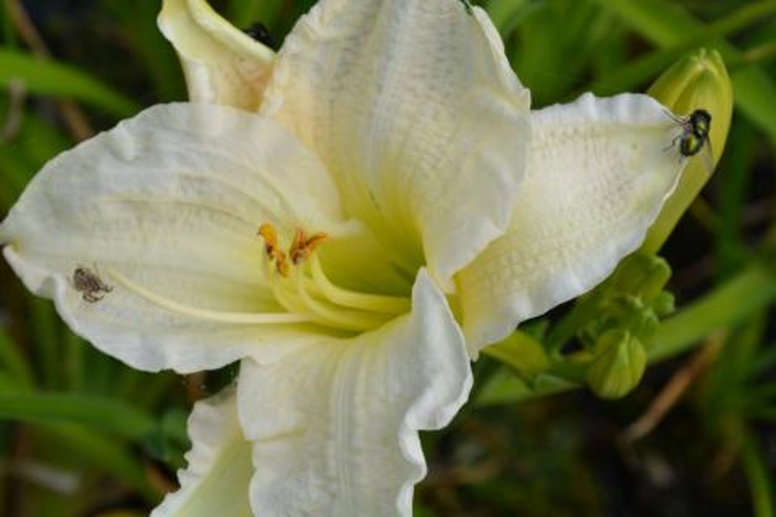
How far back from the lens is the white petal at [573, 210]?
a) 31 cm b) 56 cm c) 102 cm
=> a) 31 cm
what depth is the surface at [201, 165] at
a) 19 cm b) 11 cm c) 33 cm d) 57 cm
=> c) 33 cm
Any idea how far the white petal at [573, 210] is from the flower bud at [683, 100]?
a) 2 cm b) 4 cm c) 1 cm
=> b) 4 cm
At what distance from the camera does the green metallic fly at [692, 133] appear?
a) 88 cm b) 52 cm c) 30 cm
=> c) 30 cm
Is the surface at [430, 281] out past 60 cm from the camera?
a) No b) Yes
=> a) No
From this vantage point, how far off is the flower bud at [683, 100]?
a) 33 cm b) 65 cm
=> a) 33 cm
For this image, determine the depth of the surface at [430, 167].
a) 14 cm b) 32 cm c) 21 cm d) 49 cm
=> b) 32 cm
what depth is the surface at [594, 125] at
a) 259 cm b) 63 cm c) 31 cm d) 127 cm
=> c) 31 cm
